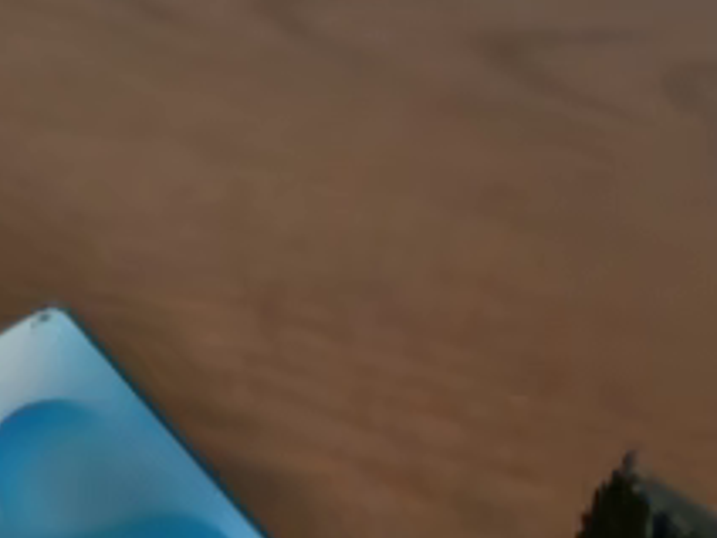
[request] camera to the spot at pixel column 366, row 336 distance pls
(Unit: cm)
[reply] ~41.1 cm.
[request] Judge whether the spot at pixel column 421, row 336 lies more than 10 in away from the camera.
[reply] Yep.
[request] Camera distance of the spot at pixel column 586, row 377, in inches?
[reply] ~16.9 in.
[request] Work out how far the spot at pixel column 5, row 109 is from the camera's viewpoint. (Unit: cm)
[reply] ~42.1 cm.
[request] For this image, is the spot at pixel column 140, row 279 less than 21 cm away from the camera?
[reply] Nope.
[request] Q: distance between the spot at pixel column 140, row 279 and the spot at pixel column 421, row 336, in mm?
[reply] ~104 mm.
